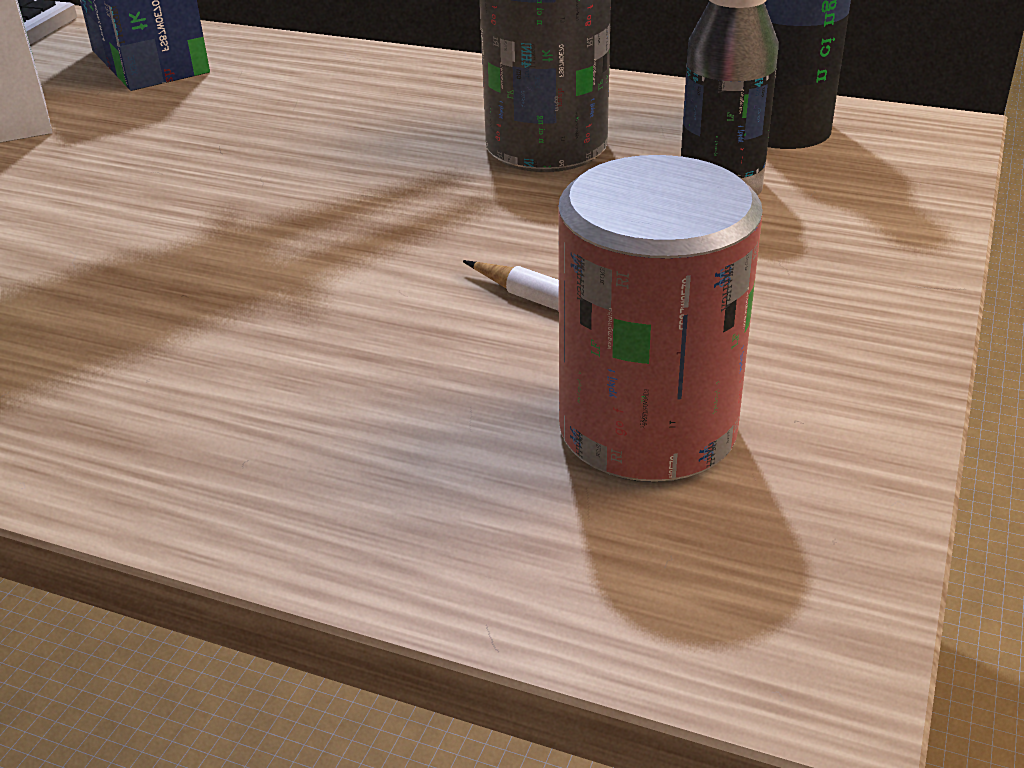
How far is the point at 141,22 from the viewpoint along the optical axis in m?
0.784

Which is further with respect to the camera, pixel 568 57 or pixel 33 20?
pixel 33 20

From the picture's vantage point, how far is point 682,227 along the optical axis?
1.331 feet

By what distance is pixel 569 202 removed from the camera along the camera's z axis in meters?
0.424

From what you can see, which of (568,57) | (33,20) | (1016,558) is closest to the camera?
(568,57)

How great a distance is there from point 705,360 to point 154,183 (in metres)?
0.399

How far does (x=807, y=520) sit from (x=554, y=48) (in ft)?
1.042

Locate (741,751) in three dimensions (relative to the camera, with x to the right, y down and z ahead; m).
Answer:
(0.071, 0.114, 0.364)

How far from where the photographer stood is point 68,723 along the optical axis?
54.21 inches

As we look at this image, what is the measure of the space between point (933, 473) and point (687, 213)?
151 millimetres

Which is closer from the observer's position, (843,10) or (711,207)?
(711,207)

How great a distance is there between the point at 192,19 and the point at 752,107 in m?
0.405

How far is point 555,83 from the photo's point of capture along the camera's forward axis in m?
0.651

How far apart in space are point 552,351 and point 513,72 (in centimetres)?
19.5

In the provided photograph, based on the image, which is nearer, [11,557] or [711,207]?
[711,207]

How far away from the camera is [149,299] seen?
58.6 cm

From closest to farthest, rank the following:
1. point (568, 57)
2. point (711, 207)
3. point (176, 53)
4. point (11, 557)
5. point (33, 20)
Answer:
point (711, 207)
point (11, 557)
point (568, 57)
point (176, 53)
point (33, 20)

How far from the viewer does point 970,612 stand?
1477mm

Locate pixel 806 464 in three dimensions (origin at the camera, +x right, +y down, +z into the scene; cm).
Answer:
(11.9, 3.2, 47.1)

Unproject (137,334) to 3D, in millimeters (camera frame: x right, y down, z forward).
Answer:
(-179, -24, 560)

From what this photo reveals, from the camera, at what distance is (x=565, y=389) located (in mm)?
463

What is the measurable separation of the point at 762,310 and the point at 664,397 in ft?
0.487

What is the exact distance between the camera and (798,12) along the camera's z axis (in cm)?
65.4
